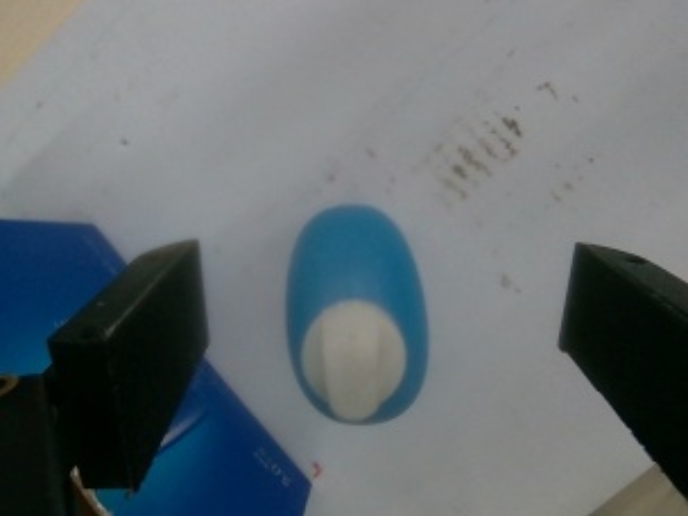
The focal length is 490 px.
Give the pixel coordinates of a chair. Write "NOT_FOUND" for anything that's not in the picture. NOT_FOUND
Is the surface at (x=236, y=499) further back in the scene than the surface at (x=587, y=39)? No.
